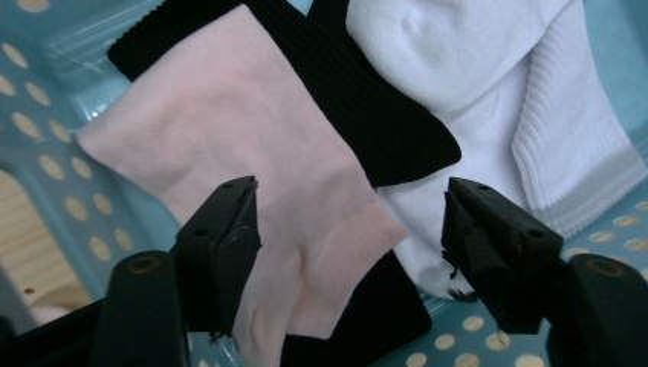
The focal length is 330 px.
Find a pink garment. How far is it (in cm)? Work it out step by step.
Pixel: (217, 118)
Endpoints: (155, 65), (343, 309)
Span in pixels = √((343 - 155)² + (309 - 65)²) = 308 px
Actual span ≈ 12.2 cm
Distance = focal length × actual span / span in pixels = 330 × 12.2 / 308 = 13.1 cm
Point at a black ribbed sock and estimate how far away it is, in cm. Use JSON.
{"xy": [401, 142], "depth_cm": 13.7}
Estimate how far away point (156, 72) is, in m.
0.127
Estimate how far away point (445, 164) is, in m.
0.141
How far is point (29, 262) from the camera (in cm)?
13.9
